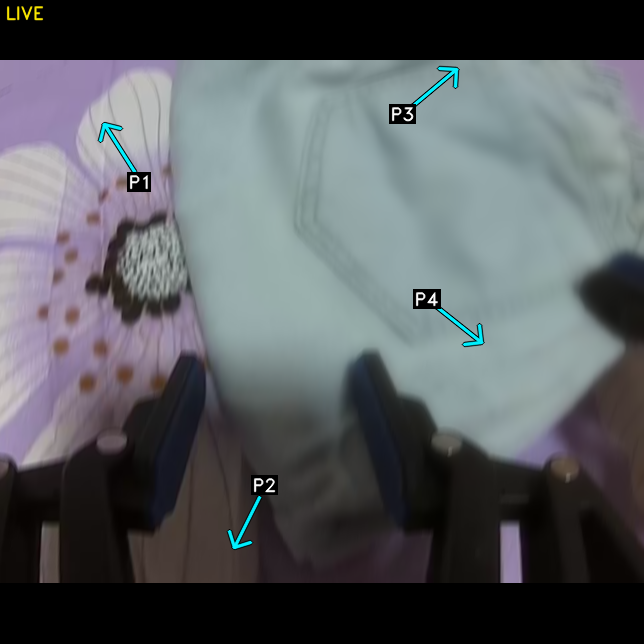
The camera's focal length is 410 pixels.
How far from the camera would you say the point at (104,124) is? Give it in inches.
6.3 inches.

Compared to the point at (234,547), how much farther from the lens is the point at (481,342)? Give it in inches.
1.0 inches.

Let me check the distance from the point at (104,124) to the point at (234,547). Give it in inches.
7.3 inches.

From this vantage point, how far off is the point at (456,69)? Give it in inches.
5.6 inches.

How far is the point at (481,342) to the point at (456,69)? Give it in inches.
4.5 inches.

